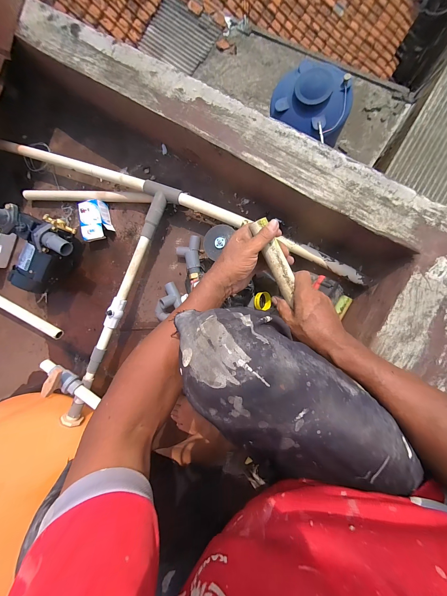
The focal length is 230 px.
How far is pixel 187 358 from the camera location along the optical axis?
228mm

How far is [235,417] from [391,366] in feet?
0.822

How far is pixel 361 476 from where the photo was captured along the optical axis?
0.247m

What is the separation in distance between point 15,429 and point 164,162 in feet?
3.046

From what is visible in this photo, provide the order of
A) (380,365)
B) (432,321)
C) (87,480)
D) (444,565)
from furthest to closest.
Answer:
(432,321), (380,365), (87,480), (444,565)

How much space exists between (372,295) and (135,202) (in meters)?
0.748

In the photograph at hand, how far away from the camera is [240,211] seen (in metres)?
0.709

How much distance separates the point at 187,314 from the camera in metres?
0.287

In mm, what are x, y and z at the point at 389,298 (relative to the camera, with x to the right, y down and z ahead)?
(351, 2, 489)

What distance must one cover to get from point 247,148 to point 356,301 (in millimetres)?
466

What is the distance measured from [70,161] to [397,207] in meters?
0.901

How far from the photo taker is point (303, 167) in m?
0.507

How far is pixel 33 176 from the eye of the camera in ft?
2.802

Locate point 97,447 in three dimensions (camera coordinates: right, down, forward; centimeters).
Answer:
(-13.5, 16.1, 24.8)

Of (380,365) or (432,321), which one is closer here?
(380,365)

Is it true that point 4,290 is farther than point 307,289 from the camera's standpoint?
Yes

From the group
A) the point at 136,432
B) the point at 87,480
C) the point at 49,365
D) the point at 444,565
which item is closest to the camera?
the point at 444,565

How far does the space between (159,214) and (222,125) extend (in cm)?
28.1

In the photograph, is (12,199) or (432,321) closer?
(432,321)

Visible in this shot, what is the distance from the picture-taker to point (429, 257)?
18.07 inches

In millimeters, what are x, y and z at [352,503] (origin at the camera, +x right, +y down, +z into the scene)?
(116, 184, 208)

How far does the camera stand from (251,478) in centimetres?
34.1

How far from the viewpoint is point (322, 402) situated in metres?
0.227
